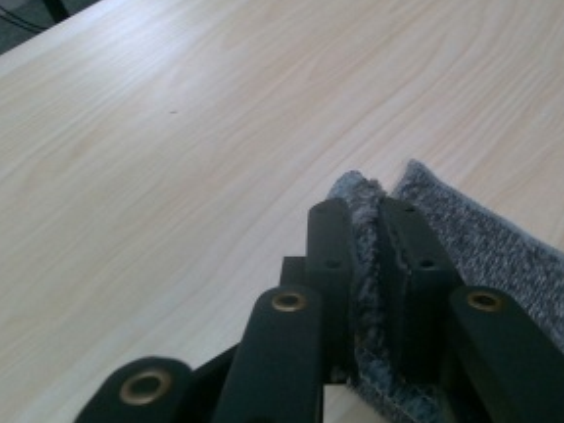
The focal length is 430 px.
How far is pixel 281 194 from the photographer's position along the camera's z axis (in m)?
0.262

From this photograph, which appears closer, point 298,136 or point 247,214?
point 247,214

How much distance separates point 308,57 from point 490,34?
0.487 feet

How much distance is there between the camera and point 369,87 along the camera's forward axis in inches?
11.81

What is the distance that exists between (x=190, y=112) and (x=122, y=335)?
148mm

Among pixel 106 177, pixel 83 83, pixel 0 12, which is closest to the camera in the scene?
pixel 106 177

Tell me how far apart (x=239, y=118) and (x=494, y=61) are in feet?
0.647

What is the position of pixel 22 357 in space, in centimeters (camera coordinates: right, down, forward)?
(-13.0, 7.3, 22.5)

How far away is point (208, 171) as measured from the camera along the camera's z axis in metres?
0.272

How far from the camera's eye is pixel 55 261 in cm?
24.8

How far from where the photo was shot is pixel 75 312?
23.5 cm

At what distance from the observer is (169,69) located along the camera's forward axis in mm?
312

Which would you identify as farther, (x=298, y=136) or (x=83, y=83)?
(x=83, y=83)

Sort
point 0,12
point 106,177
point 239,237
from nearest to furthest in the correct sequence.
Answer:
point 239,237 → point 106,177 → point 0,12

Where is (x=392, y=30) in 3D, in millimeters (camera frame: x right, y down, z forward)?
(87, -142, 325)

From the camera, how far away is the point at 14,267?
247 mm

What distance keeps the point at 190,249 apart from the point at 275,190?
0.200 feet

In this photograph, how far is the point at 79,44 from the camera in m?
0.326

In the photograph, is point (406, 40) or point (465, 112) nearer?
point (465, 112)

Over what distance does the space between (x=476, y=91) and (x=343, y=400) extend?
229 mm

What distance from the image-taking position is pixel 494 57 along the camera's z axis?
310 millimetres

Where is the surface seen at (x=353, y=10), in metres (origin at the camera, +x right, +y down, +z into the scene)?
(0.058, -0.162, 0.336)

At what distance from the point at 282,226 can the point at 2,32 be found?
145.0cm
